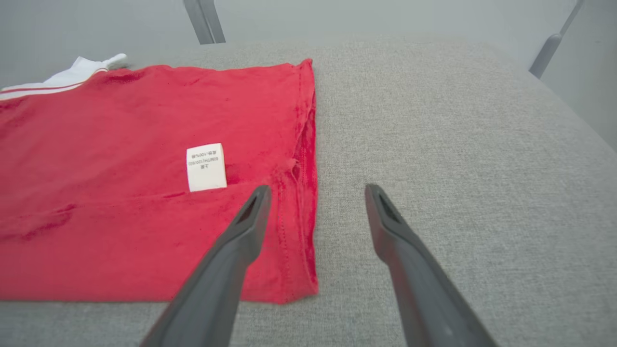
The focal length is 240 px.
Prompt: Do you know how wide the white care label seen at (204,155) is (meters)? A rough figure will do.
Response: ~0.03 meters

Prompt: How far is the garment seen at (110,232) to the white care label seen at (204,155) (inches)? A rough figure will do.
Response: ~3 inches

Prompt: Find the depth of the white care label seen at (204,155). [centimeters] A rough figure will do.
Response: ~17 centimeters

